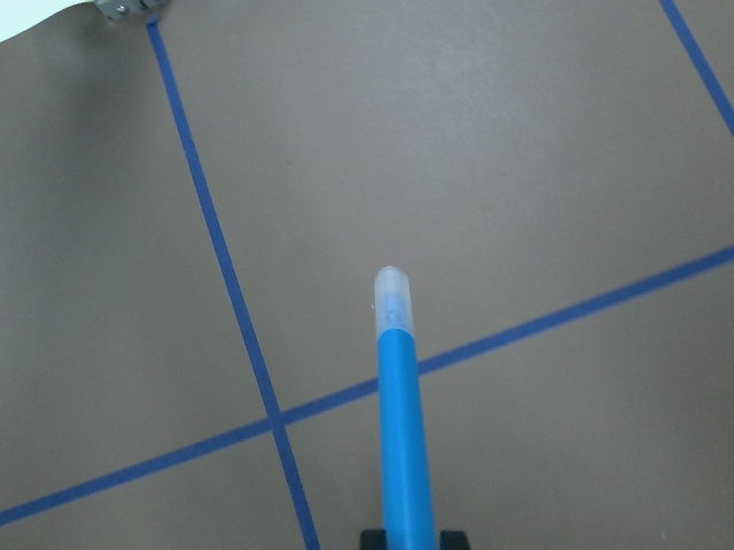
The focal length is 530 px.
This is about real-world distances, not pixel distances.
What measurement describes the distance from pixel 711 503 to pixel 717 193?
0.684 feet

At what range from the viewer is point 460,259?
387 millimetres

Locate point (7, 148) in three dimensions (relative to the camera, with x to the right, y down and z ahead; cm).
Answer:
(-31.4, -10.9, 46.0)

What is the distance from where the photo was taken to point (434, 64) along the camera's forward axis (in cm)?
42.3

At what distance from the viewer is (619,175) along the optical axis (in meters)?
0.384

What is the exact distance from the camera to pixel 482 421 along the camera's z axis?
1.183 feet

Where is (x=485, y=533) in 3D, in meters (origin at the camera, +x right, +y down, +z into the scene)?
(0.077, 0.170, 0.345)

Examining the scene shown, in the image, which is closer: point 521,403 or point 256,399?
point 521,403

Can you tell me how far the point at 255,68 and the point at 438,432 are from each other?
327 millimetres

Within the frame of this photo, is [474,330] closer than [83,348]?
Yes

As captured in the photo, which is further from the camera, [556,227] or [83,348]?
[83,348]

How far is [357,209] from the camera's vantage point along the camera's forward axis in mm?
406

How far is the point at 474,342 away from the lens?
0.373 metres

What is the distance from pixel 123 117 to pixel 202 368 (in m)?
0.228

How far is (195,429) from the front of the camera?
38.5 cm

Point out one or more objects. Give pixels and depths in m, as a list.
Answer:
- blue pen (401, 423): 0.178 m

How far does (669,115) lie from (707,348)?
0.563ft

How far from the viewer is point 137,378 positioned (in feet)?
1.310
